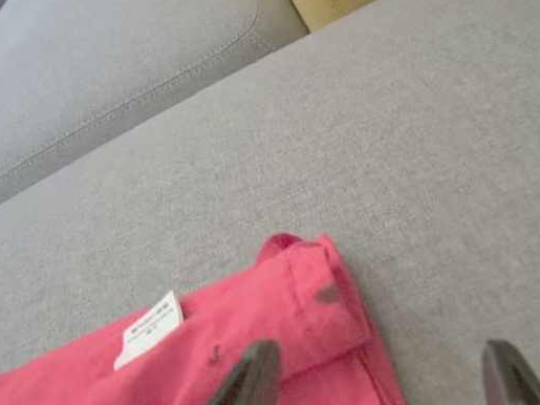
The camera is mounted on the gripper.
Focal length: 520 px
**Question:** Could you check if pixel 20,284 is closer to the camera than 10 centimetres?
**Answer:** nope

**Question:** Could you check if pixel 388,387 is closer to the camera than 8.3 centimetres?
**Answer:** nope

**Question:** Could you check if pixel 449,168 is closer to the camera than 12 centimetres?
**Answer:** nope

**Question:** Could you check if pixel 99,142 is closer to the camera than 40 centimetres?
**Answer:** nope

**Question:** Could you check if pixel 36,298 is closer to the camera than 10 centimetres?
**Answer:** nope

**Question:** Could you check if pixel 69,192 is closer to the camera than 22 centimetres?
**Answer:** nope

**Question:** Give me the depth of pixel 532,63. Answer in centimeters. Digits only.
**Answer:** 24.3

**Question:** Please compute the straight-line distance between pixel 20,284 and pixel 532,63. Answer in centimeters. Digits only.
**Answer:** 28.9

